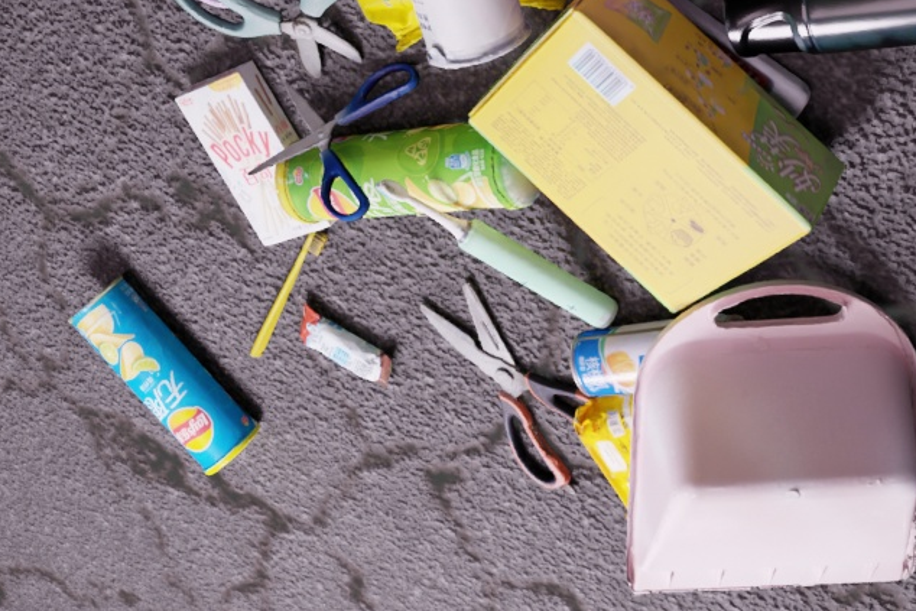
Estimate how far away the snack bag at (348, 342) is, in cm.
121.4
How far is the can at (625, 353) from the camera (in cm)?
102.3
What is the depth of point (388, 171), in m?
1.005
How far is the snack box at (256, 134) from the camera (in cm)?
114.6
